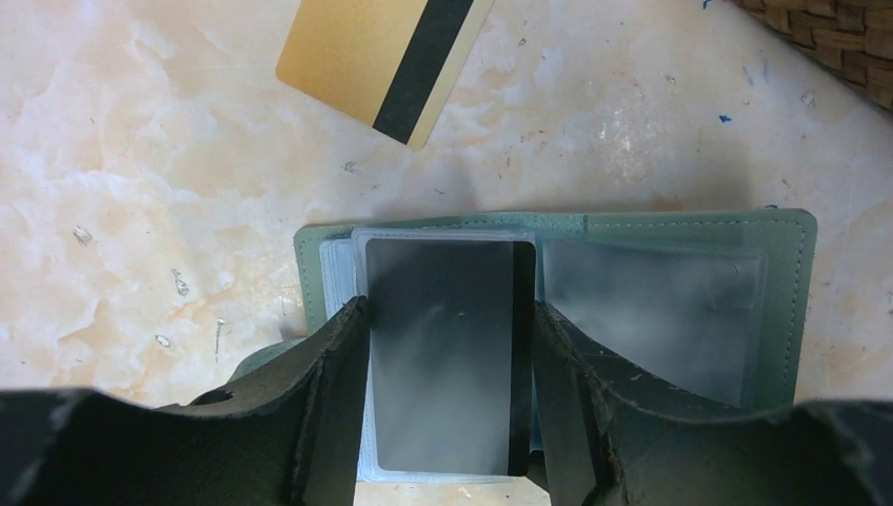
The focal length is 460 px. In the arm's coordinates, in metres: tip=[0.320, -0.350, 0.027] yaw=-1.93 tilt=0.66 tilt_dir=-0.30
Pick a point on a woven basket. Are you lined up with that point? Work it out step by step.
Woven basket: pixel (838, 31)
Where the gripper would land if it went straight down: (454, 311)
Error right in the image ≈ 0.101 m
Error up in the image ≈ 0.083 m
Image right, in the arm's axes = (cos(yaw), sin(yaw)) = (cos(-1.93), sin(-1.93)) = (-0.352, -0.936)
Image up, in the arm's axes = (-sin(yaw), cos(yaw)) = (0.936, -0.352)
Move = error right · image right + error up · image up = 0.101 · (-0.352, -0.936) + 0.083 · (0.936, -0.352) = (0.042, -0.124) m
Target = tip + move = (0.320, -0.350) + (0.042, -0.124) = (0.362, -0.474) m
Length of the move = √(0.042² + (-0.124)²) = 0.131 m
Lined up (within 0.02 m)? 0.131 ≥ 0.02, so no
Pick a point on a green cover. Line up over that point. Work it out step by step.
Green cover: pixel (773, 231)
Where the gripper would land if it went straight down: (454, 311)
Error right in the image ≈ 0.100 m
Error up in the image ≈ 0.028 m
Image right, in the arm's axes = (cos(yaw), sin(yaw)) = (cos(-1.93), sin(-1.93)) = (-0.352, -0.936)
Image up, in the arm's axes = (-sin(yaw), cos(yaw)) = (0.936, -0.352)
Move = error right · image right + error up · image up = 0.100 · (-0.352, -0.936) + 0.028 · (0.936, -0.352) = (-0.009, -0.103) m
Target = tip + move = (0.320, -0.350) + (-0.009, -0.103) = (0.311, -0.453) m
Length of the move = √((-0.009)² + (-0.103)²) = 0.103 m
Already lined up (within 0.02 m)? 0.103 ≥ 0.02, so no
